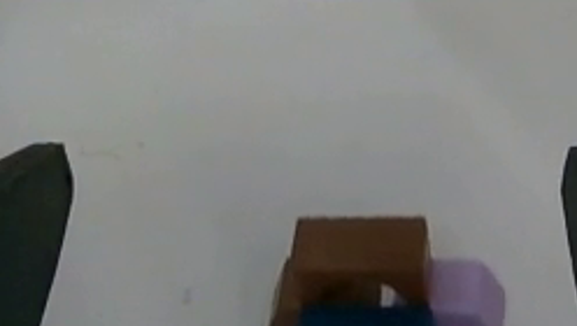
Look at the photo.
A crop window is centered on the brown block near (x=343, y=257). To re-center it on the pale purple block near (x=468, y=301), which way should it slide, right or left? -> right
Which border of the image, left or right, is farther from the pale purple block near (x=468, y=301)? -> left
